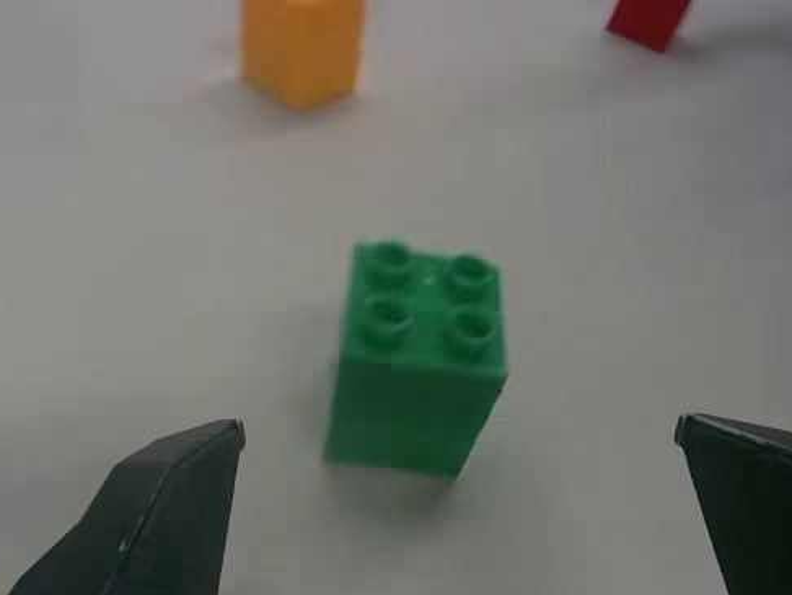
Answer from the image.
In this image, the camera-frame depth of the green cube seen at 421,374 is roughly 115 mm.
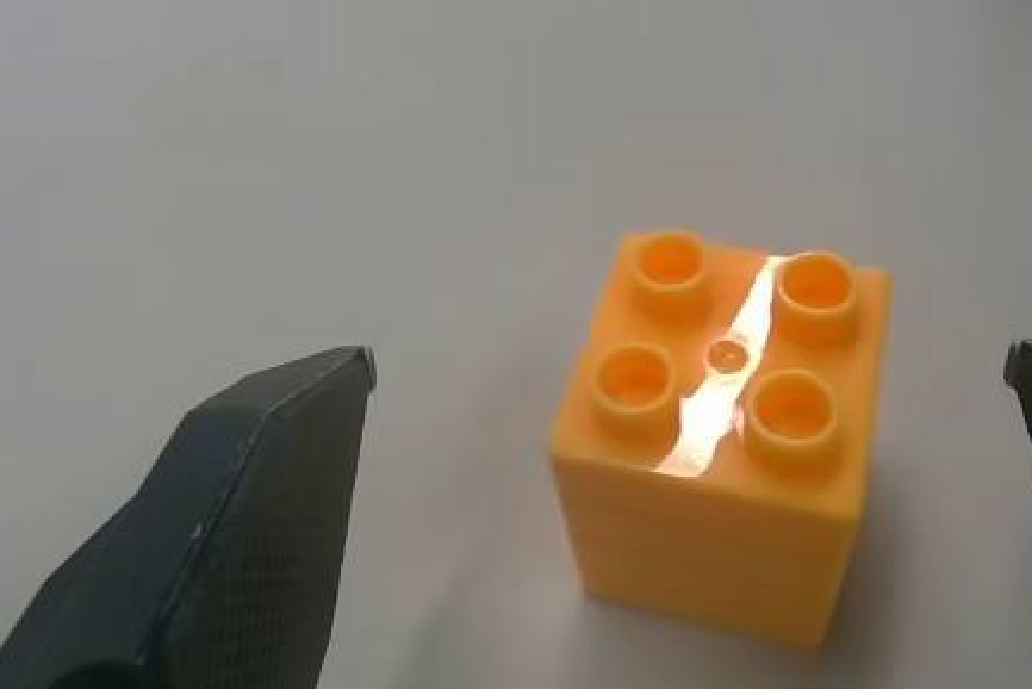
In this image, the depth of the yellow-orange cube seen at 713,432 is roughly 99 mm.
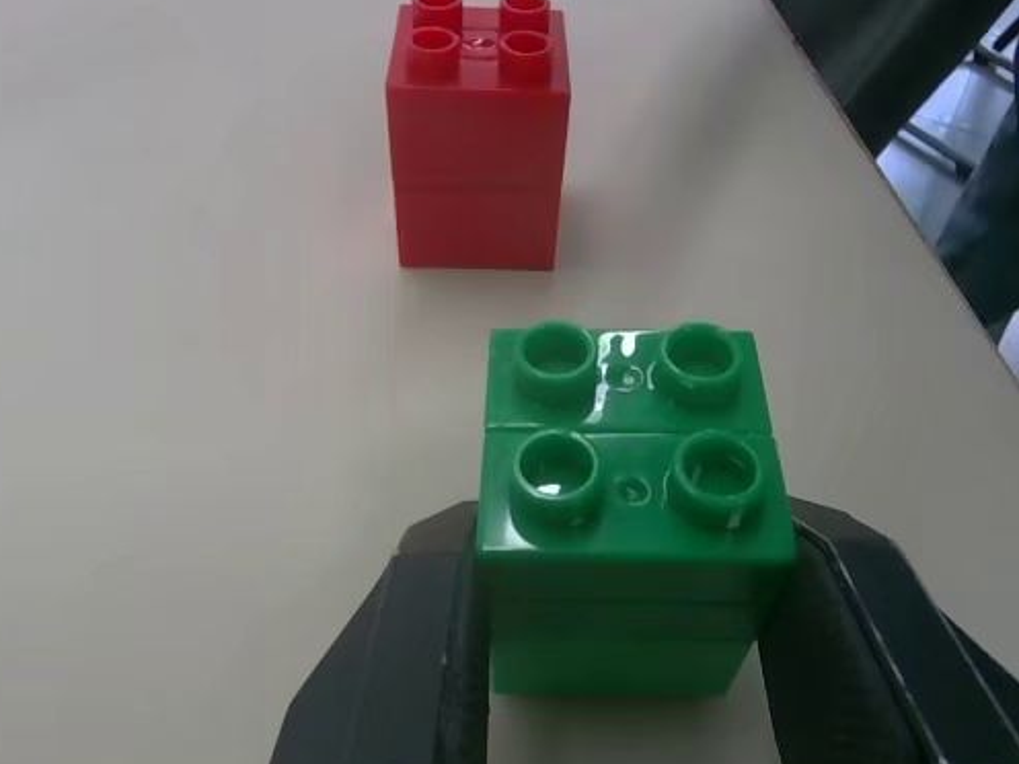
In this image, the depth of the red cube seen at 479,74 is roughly 148 mm.
